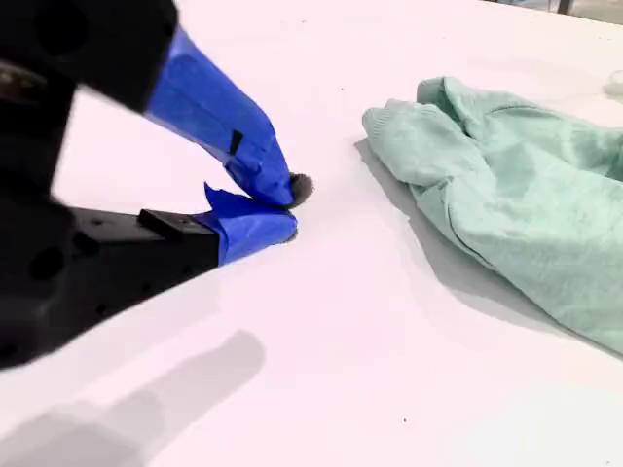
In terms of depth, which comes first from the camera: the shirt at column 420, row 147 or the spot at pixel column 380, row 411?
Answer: the spot at pixel column 380, row 411
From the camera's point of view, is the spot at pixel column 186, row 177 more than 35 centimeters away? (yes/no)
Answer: no
